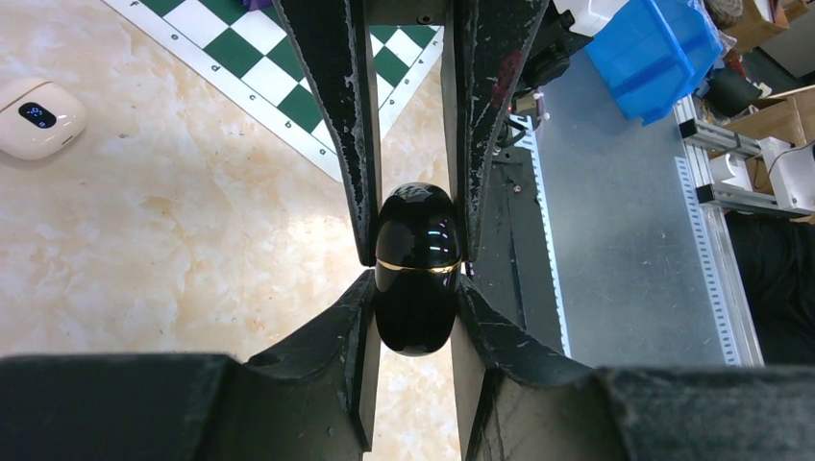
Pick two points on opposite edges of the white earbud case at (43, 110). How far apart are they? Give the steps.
Real span ≈ 5.2 cm
Edge pixels: (43, 79), (43, 157)
Span in pixels = 157 - 79 = 78 px
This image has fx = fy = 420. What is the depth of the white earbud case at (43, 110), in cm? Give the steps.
Depth = focal length · real span / span in pixels = 420 · 5.2 / 78 = 28.0 cm
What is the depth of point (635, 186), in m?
0.630
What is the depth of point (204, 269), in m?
0.310
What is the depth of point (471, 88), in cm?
9.3
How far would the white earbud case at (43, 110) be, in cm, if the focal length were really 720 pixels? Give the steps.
Depth = focal length · real span / span in pixels = 720 · 5.2 / 78 = 48.0 cm
